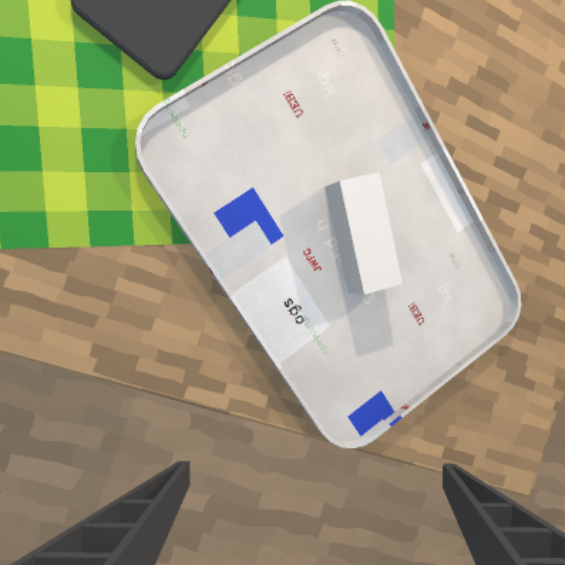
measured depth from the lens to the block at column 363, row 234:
38.9 centimetres.
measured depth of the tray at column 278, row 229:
40.5 centimetres.
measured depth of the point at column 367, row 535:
130.1 centimetres.
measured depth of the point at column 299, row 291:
41.0 centimetres.
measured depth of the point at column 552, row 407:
47.6 centimetres.
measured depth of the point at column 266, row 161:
40.2 centimetres.
